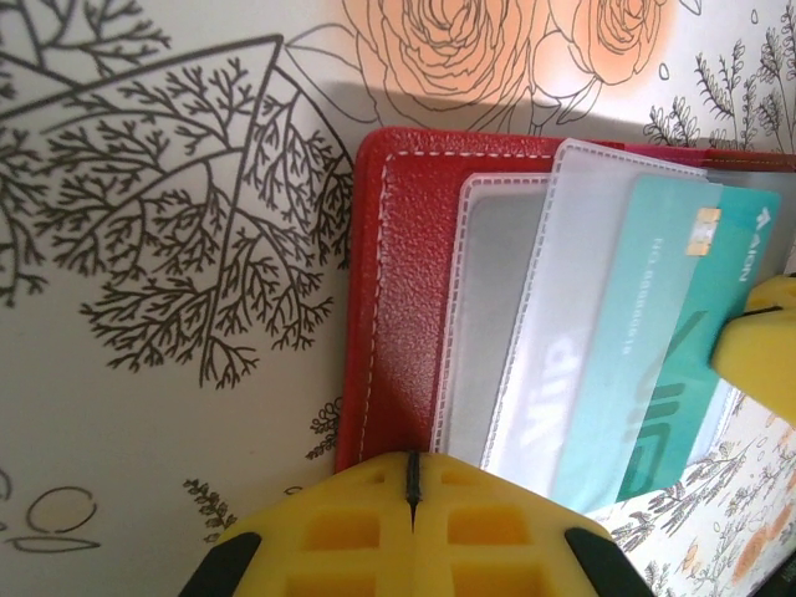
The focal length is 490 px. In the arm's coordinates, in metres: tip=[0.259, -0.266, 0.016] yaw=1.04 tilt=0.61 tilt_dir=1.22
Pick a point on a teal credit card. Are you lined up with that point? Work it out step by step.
Teal credit card: pixel (723, 280)
Spot straight below the gripper: (399, 465)
Gap right in the picture ≈ 0.085 m
Gap up in the picture ≈ 0.027 m
Picture right, in the arm's axes = (cos(yaw), sin(yaw)) = (cos(1.04), sin(1.04)) = (0.506, 0.862)
Picture up, in the arm's axes = (-sin(yaw), cos(yaw)) = (-0.862, 0.506)
Move = gap right × picture right + gap up × picture up = 0.085 × (0.506, 0.862) + 0.027 × (-0.862, 0.506) = (0.020, 0.087) m
Target = tip + move = (0.259, -0.266) + (0.020, 0.087) = (0.279, -0.179) m
Distance to move = √(0.020² + 0.087²) = 0.089 m
Lined up (within 0.02 m)? 0.089 ≥ 0.02, so no
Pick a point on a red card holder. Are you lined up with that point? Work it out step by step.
Red card holder: pixel (411, 173)
Spot straight below the gripper: (399, 465)
Gap right in the picture ≈ -0.004 m
Gap up in the picture ≈ 0.058 m
Picture right, in the arm's axes = (cos(yaw), sin(yaw)) = (cos(1.04), sin(1.04)) = (0.506, 0.862)
Picture up, in the arm's axes = (-sin(yaw), cos(yaw)) = (-0.862, 0.506)
Move = gap right × picture right + gap up × picture up = -0.004 × (0.506, 0.862) + 0.058 × (-0.862, 0.506) = (-0.052, 0.026) m
Target = tip + move = (0.259, -0.266) + (-0.052, 0.026) = (0.207, -0.240) m
Distance to move = √((-0.052)² + 0.026²) = 0.058 m
Lined up (within 0.02 m)? 0.058 ≥ 0.02, so no
